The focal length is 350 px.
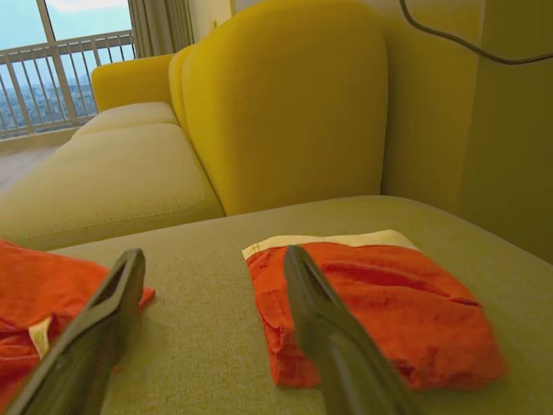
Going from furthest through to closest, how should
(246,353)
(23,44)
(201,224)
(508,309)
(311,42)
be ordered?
(23,44)
(311,42)
(201,224)
(508,309)
(246,353)

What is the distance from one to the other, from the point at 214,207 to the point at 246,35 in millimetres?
322

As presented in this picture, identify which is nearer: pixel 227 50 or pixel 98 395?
pixel 98 395

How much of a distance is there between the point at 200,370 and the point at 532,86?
1.936 feet

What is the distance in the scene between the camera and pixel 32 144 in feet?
10.979

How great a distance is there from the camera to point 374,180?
2.372 feet

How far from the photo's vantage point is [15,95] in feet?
10.848

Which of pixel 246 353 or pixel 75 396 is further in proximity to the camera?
pixel 246 353

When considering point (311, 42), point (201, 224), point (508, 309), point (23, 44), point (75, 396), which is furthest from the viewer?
point (23, 44)

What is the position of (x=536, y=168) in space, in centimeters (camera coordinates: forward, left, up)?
(61.9, -39.9, 5.8)

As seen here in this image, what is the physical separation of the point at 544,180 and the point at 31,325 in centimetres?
74.0

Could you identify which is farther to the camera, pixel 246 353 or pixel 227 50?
pixel 227 50

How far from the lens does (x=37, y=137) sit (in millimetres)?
3372

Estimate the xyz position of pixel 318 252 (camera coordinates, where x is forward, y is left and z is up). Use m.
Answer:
(0.315, -0.035, -0.040)

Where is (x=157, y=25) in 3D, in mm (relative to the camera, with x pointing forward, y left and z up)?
(3340, 1153, 1785)

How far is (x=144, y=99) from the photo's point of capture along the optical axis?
268.2cm

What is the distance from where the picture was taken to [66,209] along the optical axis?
64.1cm

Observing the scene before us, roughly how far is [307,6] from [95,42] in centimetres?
366.5

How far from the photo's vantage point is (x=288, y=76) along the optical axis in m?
0.599

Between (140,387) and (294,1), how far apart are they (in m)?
0.606

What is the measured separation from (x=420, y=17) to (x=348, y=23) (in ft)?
0.341

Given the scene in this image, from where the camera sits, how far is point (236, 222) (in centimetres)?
49.1

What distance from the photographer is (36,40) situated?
3231mm
